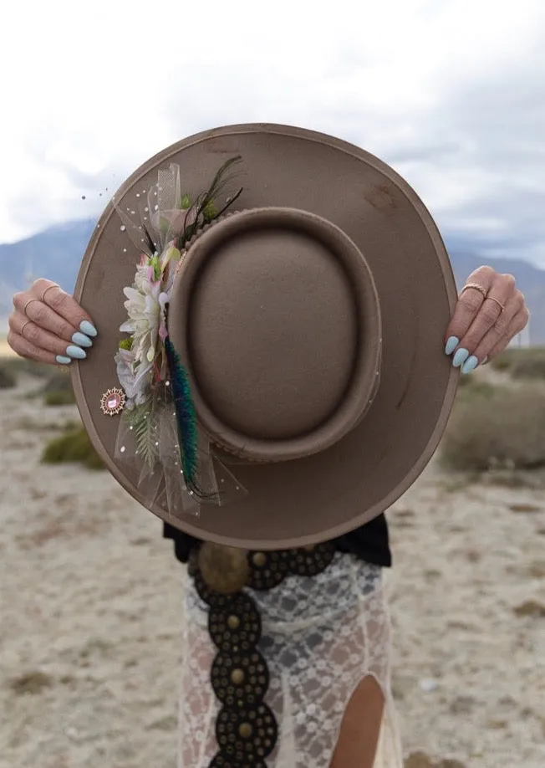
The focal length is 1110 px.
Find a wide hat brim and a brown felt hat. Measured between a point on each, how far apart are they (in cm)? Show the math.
Wide hat brim: pixel (403, 311), depth ≈ 111.7 cm
Brown felt hat: pixel (283, 335), depth ≈ 101.9 cm
Offset in the image plane ≈ 12.4 cm
Depth offset = 111.7 − 101.9 = 9.8 cm
Straight-line distance = √(offset in the image plane² + depth offset²) = √(12.4² + 9.8²) = 15.8 cm
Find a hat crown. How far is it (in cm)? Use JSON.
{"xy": [277, 333], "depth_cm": 101.8}
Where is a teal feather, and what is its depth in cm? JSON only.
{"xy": [186, 424], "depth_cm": 105.1}
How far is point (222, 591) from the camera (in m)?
1.273
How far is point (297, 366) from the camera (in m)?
1.028
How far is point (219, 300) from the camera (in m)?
1.020
